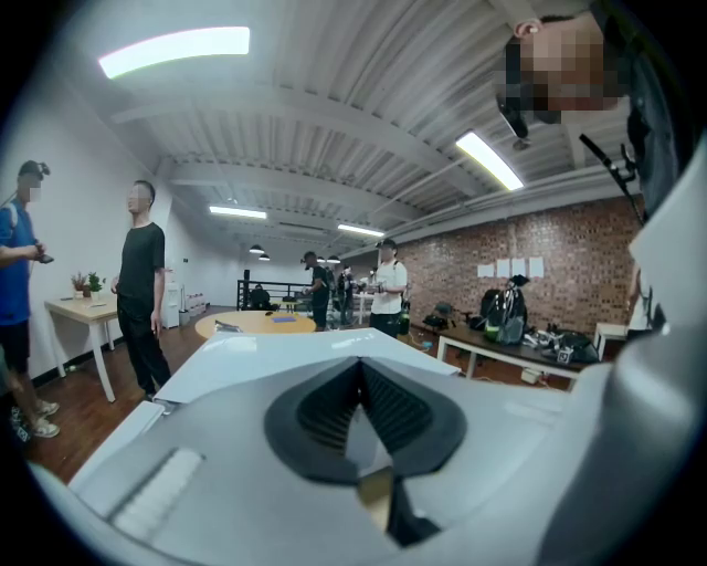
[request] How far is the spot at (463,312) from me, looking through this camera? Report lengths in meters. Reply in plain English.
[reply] The distance from the camera to the spot at (463,312) is 2.590 m.
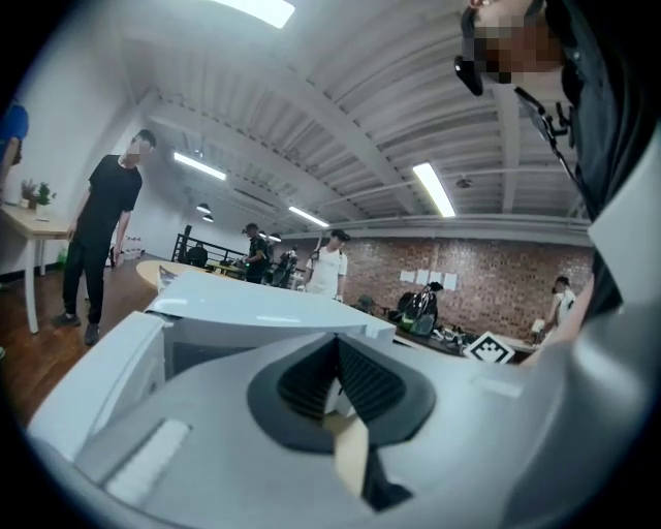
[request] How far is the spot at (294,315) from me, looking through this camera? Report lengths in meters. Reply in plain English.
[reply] The distance from the camera to the spot at (294,315) is 0.236 m.
